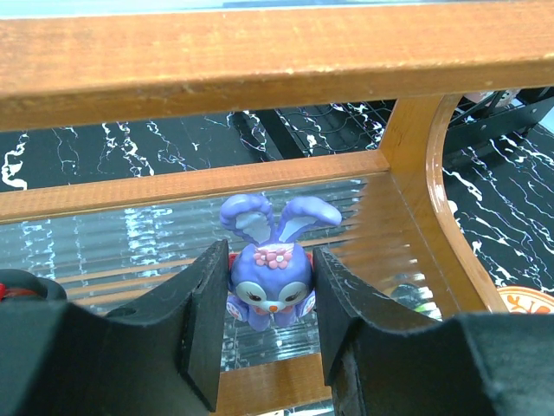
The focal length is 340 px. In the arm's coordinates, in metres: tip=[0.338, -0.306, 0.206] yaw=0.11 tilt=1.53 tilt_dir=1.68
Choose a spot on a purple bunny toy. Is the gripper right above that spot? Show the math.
Purple bunny toy: pixel (270, 283)
Spot straight below the gripper: (273, 254)
Error right in the picture ≈ -0.002 m
Error up in the picture ≈ -0.020 m
Picture right, in the arm's axes = (cos(yaw), sin(yaw)) = (cos(0.11), sin(0.11)) = (0.994, 0.110)
Picture up, in the arm's axes = (-sin(yaw), cos(yaw)) = (-0.110, 0.994)
Move = error right · picture right + error up · picture up = -0.002 · (0.994, 0.110) + (-0.020) · (-0.110, 0.994) = (0.000, -0.020) m
New position = tip + move = (0.338, -0.306) + (0.000, -0.020) = (0.338, -0.326) m
Distance to move = √(0.000² + (-0.020)²) = 0.02000 m
Lined up (within 0.02 m)? 0.02000 ≥ 0.02, so no
